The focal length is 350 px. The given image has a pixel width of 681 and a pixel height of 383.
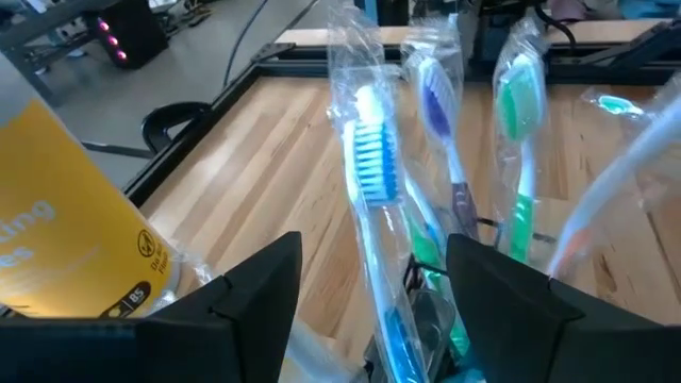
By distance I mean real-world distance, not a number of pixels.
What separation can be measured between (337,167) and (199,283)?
0.606 ft

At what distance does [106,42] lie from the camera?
2.90 m

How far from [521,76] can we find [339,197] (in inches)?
9.46

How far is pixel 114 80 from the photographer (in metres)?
2.89

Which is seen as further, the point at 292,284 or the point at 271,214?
the point at 271,214

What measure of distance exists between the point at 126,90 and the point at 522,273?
325.5cm

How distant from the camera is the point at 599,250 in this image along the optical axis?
10.58 inches

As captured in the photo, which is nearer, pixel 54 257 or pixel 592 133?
pixel 54 257

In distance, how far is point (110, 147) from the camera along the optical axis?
2.13 meters

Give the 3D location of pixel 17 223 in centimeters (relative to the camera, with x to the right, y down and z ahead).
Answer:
(-18.6, 1.7, 19.5)

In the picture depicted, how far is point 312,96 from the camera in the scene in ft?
1.66

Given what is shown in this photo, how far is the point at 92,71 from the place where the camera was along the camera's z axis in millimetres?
3106

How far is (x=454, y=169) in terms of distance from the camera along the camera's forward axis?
0.531 feet

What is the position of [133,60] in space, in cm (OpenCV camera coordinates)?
(-183.8, -117.8, 299.5)

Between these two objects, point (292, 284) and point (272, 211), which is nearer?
point (292, 284)

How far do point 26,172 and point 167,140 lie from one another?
284 mm

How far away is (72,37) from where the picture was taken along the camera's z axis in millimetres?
2955

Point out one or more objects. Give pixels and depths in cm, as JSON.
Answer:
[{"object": "wrapped blue toothbrush", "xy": [372, 171], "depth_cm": 12.3}]
